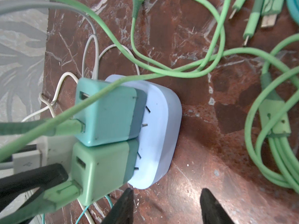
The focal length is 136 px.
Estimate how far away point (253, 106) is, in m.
0.088
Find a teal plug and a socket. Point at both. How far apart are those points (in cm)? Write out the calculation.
Teal plug: at (106, 112), depth ≈ 9.2 cm
Socket: at (160, 131), depth ≈ 11.4 cm
Gap across the image ≈ 3.9 cm
Depth gap = 11.4 − 9.2 = 2.2 cm
Straight-line distance = √(gap across the image² + depth gap²) = √(3.9² + 2.2²) = 4.5 cm
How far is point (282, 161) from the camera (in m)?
0.086
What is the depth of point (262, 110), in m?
0.094
